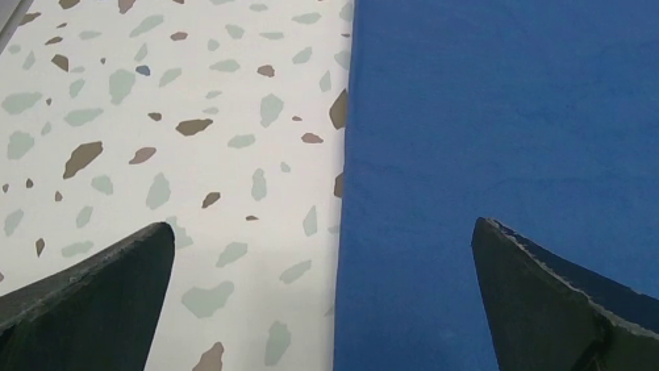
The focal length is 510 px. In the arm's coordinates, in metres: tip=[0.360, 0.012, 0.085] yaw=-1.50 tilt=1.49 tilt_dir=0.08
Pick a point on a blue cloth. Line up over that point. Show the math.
Blue cloth: at (559, 61)
Where the gripper would land: (346, 315)
Gap right in the image ≈ 0.116 m
Gap up in the image ≈ 0.134 m
Image right, in the arm's axes = (cos(yaw), sin(yaw)) = (cos(-1.50), sin(-1.50)) = (0.071, -0.997)
Image up, in the arm's axes = (-sin(yaw), cos(yaw)) = (0.997, 0.071)
Move = gap right × image right + gap up × image up = 0.116 × (0.071, -0.997) + 0.134 × (0.997, 0.071) = (0.142, -0.106) m
Target = tip + move = (0.360, 0.012) + (0.142, -0.106) = (0.502, -0.094) m
Distance to move = √(0.142² + (-0.106)²) = 0.177 m
Lined up before the move (within 0.02 m)? 0.177 ≥ 0.02, so no
